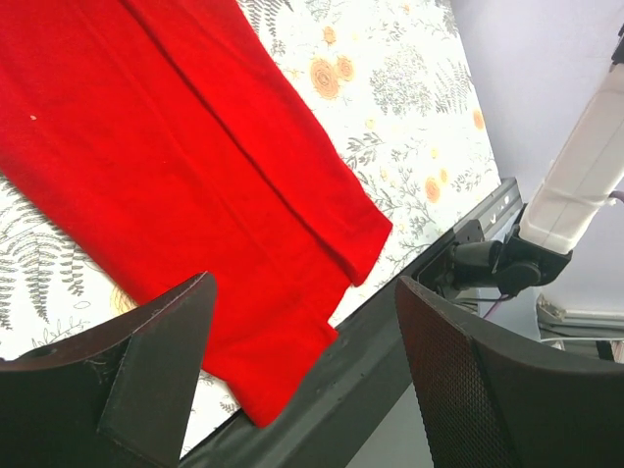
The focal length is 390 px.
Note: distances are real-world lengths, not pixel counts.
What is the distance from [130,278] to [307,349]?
166 millimetres

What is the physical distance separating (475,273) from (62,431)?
0.510m

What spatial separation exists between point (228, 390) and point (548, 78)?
0.670 m

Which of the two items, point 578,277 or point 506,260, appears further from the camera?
point 578,277

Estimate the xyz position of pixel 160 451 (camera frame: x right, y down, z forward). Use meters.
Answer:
(-0.039, 0.056, 0.097)

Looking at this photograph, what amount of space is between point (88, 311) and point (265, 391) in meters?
0.149

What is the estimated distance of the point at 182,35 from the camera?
0.298 metres

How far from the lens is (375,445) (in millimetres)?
400

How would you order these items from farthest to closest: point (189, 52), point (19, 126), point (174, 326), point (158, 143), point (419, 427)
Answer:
point (419, 427)
point (189, 52)
point (158, 143)
point (19, 126)
point (174, 326)

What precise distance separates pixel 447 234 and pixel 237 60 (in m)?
0.368

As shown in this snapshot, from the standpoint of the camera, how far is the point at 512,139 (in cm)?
69.5

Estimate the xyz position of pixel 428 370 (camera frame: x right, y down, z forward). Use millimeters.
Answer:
(33, 39, 109)

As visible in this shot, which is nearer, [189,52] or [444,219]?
[189,52]

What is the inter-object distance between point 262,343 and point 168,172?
0.509ft

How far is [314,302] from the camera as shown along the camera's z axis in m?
0.362

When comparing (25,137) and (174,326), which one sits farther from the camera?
(25,137)

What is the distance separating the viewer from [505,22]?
24.72 inches

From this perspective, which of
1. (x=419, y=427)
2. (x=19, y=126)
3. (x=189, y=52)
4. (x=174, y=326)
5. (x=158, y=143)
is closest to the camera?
(x=174, y=326)

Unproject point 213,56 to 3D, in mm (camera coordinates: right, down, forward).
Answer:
(-81, -146, 315)

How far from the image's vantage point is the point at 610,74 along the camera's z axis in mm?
296

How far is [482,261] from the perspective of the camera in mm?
494

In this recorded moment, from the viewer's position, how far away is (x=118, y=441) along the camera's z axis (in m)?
0.076

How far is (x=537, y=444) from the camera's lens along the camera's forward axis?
6.1 cm
